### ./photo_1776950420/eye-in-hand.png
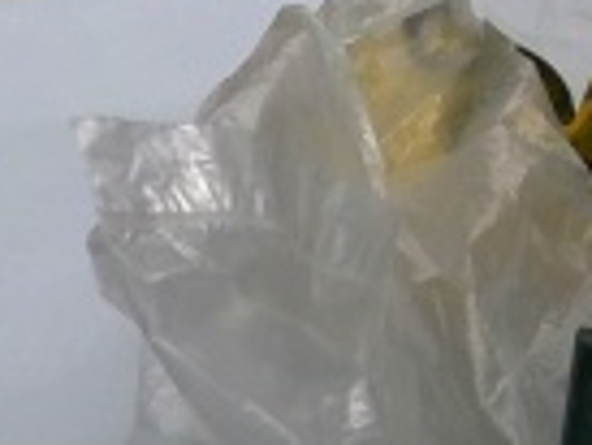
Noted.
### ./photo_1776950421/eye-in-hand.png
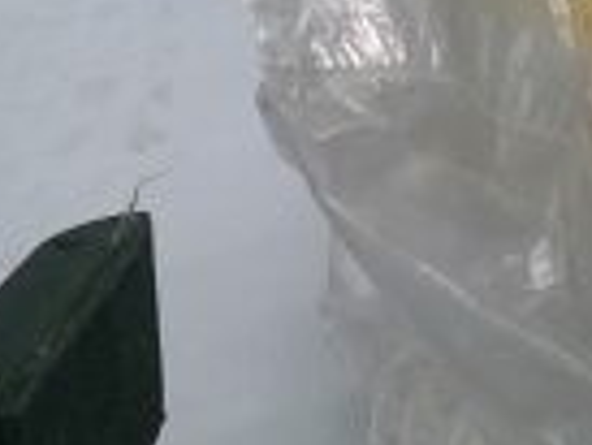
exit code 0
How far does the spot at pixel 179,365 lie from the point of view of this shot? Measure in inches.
9.2 inches
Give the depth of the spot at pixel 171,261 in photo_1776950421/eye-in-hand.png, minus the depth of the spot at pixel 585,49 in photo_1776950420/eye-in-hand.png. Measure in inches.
-7.1 inches
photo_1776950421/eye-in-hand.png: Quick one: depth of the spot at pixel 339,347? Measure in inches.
9.1 inches
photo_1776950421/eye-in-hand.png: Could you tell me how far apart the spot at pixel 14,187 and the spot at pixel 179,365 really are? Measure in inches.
3.2 inches
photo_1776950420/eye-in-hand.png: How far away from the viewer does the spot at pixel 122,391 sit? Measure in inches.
10.0 inches
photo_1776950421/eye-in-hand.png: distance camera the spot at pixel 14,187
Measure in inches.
10.9 inches
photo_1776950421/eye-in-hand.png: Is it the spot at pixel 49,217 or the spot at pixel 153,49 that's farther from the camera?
the spot at pixel 153,49
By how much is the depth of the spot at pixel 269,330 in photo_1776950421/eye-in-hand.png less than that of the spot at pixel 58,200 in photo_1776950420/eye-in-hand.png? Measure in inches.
3.0 inches
